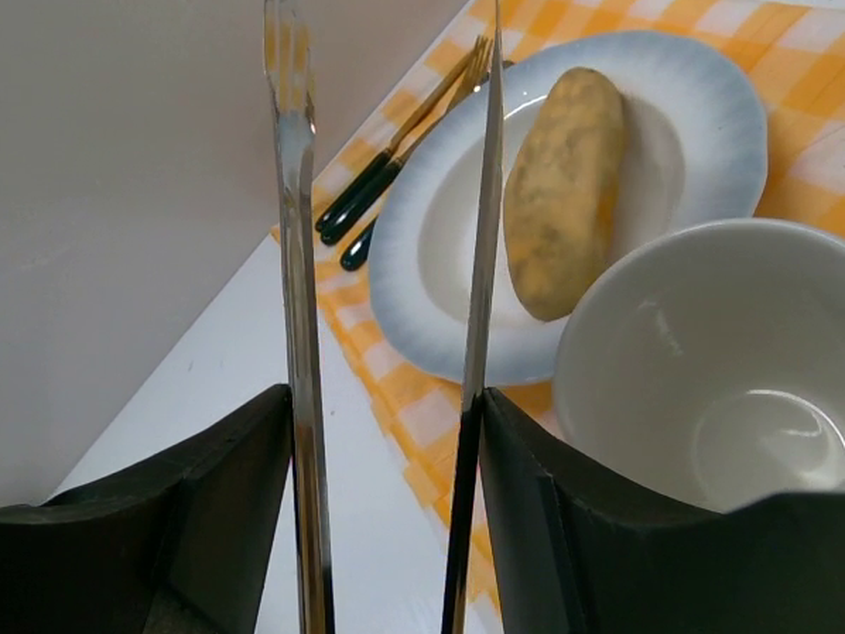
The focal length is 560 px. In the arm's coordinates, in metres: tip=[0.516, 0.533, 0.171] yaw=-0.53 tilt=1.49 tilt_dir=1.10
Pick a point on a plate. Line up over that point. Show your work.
Plate: pixel (711, 81)
Going straight down, the gripper lands at: (571, 515)
Offset right in the picture ≈ 0.111 m
Offset up in the picture ≈ 0.162 m
Picture right, in the arm's axes = (cos(yaw), sin(yaw)) = (cos(-0.53), sin(-0.53)) = (0.863, -0.506)
Picture up, in the arm's axes = (-sin(yaw), cos(yaw)) = (0.506, 0.863)
Move = offset right · picture right + offset up · picture up = 0.111 · (0.863, -0.506) + 0.162 · (0.506, 0.863) = (0.178, 0.084) m
Target = tip + move = (0.516, 0.533) + (0.178, 0.084) = (0.694, 0.617) m
Length of the move = √(0.178² + 0.084²) = 0.197 m
Lined up before moving (within 0.02 m)? 0.197 ≥ 0.02, so no
